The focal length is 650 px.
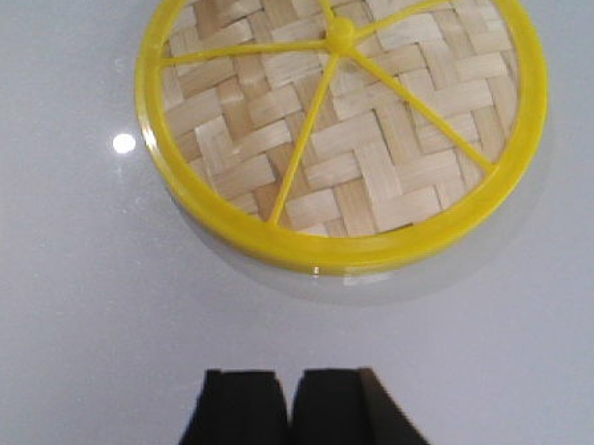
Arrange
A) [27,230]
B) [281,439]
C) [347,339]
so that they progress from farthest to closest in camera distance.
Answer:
1. [27,230]
2. [347,339]
3. [281,439]

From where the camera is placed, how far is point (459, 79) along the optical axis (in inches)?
13.45

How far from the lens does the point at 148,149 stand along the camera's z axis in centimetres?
34.4

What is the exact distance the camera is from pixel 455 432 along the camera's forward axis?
30.2 cm

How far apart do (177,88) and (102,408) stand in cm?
16.7

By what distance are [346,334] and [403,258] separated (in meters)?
0.046

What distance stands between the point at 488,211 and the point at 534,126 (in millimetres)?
55

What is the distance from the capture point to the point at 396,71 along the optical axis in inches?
13.21

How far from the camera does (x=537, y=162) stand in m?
0.357

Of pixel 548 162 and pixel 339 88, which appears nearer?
pixel 339 88

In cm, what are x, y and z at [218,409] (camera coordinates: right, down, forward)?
(-1.2, 2.9, 10.1)

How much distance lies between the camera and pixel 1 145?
361 millimetres

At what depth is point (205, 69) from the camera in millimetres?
348

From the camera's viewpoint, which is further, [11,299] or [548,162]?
[548,162]

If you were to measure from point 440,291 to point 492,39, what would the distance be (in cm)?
13.9

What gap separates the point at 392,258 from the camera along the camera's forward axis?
0.319 meters

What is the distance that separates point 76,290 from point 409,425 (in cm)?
26.5

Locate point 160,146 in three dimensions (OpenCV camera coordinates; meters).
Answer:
(-0.071, -0.039, 0.341)

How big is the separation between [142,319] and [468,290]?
0.163 meters

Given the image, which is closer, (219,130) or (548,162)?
(219,130)

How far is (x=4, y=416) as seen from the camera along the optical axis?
1.002ft

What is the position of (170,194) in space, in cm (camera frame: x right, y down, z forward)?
(-6.8, -1.5, 35.0)

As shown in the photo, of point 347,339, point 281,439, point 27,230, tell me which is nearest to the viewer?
point 281,439
